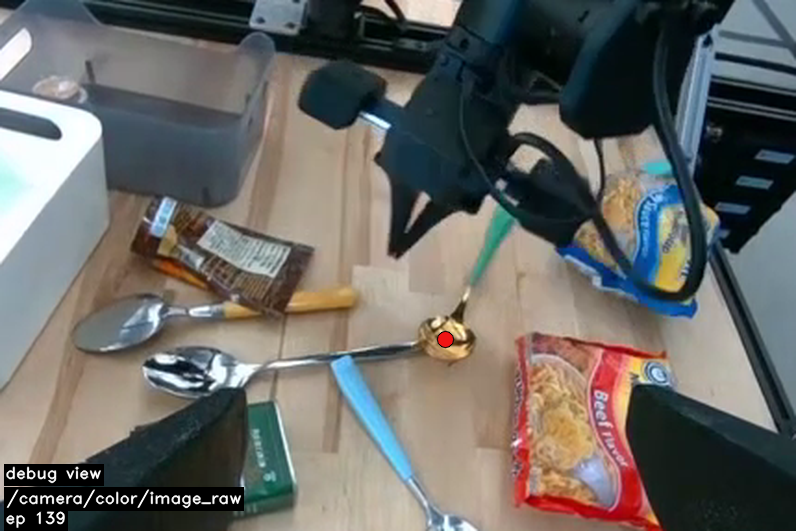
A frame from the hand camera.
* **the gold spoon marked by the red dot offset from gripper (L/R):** right: 29 millimetres
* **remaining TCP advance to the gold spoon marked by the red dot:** 287 millimetres
